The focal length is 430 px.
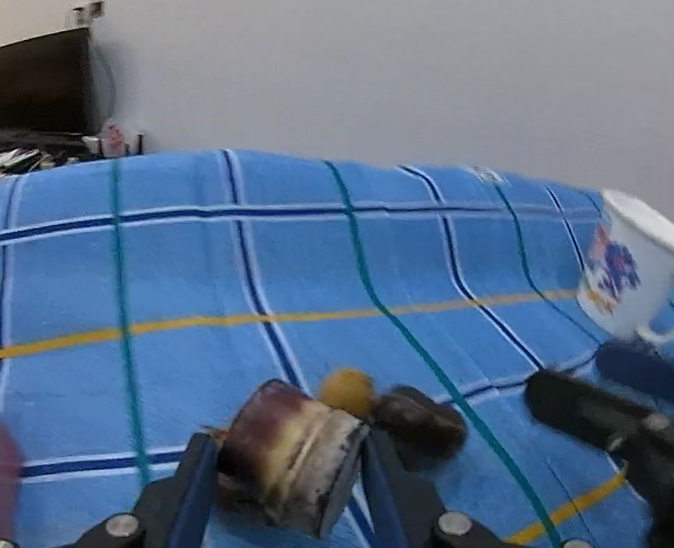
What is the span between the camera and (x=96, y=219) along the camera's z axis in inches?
9.19

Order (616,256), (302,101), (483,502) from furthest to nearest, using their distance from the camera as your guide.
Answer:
(302,101)
(616,256)
(483,502)

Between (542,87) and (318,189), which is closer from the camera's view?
(318,189)

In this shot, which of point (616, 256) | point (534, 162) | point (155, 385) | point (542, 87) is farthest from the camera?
point (534, 162)

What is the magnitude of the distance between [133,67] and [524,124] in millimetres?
1317

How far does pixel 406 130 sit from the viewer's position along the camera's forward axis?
46.64 inches

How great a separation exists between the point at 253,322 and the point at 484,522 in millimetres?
156

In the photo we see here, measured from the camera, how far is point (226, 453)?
0.105 m

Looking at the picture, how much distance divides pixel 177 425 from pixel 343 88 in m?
1.191

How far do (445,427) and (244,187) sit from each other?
0.646 ft

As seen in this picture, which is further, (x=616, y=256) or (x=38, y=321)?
(x=616, y=256)

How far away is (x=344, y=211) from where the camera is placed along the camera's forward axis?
292 mm

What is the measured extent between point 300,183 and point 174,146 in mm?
1333

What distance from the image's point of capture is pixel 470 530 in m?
0.070

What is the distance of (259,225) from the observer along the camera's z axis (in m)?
0.269

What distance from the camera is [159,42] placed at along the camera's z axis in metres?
1.245

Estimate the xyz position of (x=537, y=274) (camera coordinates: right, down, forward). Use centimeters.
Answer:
(17.4, -0.5, 34.0)

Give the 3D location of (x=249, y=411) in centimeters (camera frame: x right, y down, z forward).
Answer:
(-2.4, 3.7, 10.9)

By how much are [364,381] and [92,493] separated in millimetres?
126

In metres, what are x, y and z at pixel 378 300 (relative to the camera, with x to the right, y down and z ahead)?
(0.027, 0.017, 0.275)

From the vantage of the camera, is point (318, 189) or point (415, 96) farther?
point (415, 96)

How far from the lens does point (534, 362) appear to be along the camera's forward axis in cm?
24.4

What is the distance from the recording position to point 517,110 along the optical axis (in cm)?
105.5
